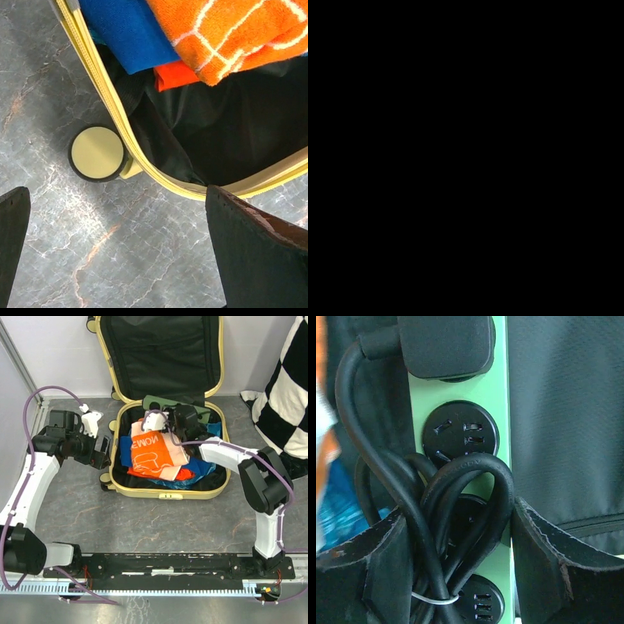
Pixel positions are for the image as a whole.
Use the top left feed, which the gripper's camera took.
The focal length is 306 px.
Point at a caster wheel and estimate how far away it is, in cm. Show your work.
Pixel: (96, 153)
Endpoints: (70, 149), (123, 156)
Span in pixels = sqrt((123 - 70)**2 + (156 - 149)**2) = 53 px
Real span ~ 4.8 cm
Distance from the camera = focal length * real span / span in pixels = 306 * 4.8 / 53 = 27.7 cm
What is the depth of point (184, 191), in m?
0.22
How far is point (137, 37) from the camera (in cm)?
23.8
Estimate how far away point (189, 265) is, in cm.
36.2
